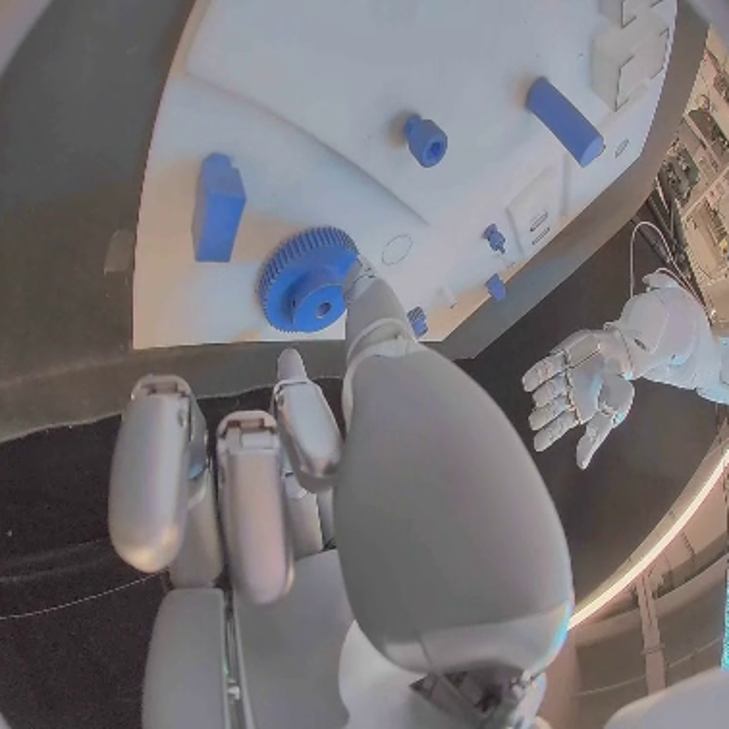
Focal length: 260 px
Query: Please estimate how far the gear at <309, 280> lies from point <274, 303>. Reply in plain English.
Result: Approximately 2.1 cm.
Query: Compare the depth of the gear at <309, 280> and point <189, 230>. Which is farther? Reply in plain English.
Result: The gear at <309, 280> is the farther one.
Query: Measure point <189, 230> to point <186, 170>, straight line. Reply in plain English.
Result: Looks like 2.2 cm.
